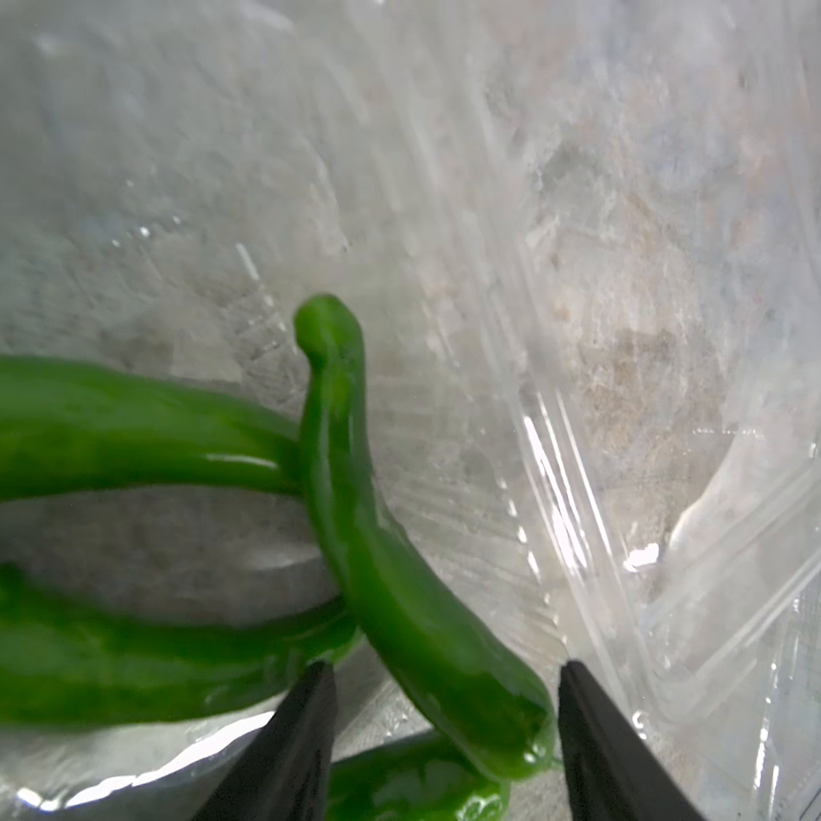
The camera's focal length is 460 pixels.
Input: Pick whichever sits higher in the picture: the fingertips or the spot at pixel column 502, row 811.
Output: In the picture, the fingertips appear higher than the spot at pixel column 502, row 811.
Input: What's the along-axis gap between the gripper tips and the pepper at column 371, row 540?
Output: The forward offset of the pepper from the gripper's fingertips along the gripper's pointing direction is 0.5 cm.
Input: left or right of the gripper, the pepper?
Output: The pepper is positioned to the gripper's left.
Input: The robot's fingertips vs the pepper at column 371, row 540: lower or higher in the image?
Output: The robot's fingertips are lower in the image.
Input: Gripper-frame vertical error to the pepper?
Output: To line the gripper up with the pepper in its own frame, it must move 3.0 cm up.
